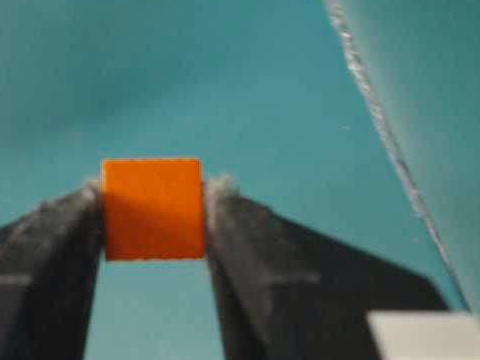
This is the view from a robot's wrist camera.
The width across the block at (152,196) works out to 0.9 in.
